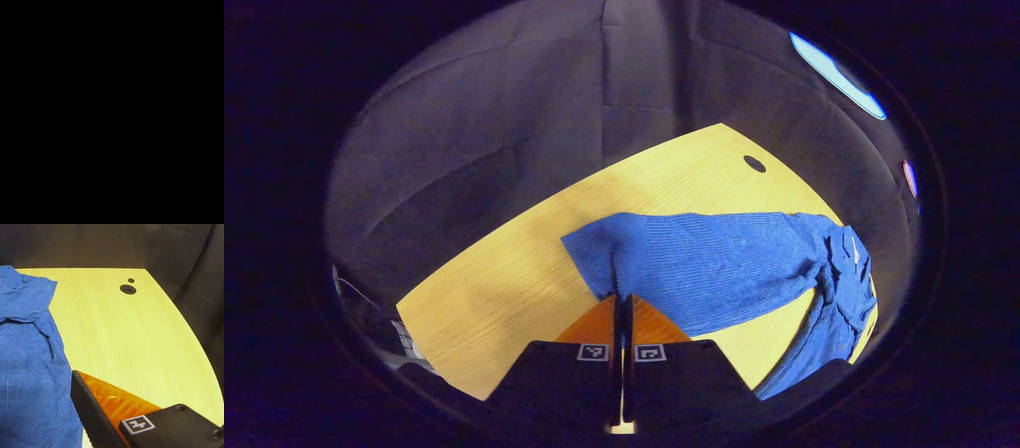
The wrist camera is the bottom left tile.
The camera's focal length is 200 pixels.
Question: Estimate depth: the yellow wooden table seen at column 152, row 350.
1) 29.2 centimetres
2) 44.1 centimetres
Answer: 2

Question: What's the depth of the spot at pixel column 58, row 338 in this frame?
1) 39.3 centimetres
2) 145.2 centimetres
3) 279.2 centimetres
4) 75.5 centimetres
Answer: 1

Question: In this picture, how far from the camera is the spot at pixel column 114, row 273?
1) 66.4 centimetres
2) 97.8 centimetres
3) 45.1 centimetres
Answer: 1

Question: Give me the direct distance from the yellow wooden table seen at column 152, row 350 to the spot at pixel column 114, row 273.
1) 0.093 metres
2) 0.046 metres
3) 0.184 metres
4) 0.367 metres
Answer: 4

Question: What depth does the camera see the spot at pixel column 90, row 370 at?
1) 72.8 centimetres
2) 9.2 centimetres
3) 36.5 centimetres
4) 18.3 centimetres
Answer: 3

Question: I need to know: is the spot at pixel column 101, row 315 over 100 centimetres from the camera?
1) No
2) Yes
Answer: 1

